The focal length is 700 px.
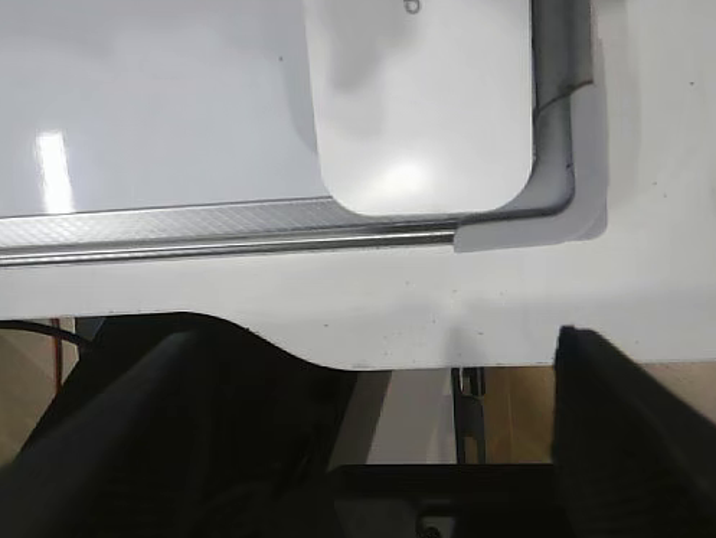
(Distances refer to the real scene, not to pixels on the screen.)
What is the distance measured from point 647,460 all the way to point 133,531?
0.064m

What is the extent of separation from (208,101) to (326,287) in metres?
0.075

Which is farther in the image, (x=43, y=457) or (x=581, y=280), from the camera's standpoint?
(x=581, y=280)

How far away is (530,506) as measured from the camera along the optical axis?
0.865 feet

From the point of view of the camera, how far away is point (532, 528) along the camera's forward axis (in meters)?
0.262

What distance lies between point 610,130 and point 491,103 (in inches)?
2.20

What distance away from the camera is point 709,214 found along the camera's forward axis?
22.3cm

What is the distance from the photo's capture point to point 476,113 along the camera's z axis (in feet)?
0.623

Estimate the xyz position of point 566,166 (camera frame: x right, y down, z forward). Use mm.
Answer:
(64, -31, 213)

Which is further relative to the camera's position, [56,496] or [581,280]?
[581,280]

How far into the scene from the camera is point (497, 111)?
0.189 m

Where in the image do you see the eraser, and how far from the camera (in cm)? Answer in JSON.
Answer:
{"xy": [424, 54], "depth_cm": 18.6}

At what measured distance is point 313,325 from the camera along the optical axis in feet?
0.842

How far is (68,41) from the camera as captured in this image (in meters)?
0.237

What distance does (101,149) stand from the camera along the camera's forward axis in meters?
0.243

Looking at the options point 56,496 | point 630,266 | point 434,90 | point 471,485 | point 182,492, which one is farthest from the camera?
point 471,485

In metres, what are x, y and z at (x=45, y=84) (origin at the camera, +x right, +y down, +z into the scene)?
(-0.105, -0.062, 0.241)

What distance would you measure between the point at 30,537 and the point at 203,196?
0.180m
